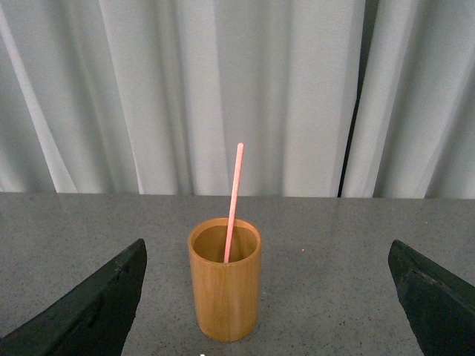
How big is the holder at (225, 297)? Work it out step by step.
True size ≈ 14.7 cm
Edge pixels: (224, 217), (224, 340)
Size in pixels = 340 - 217 = 123 px
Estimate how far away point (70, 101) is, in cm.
57.0
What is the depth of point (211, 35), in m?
0.48
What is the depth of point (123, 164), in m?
0.69
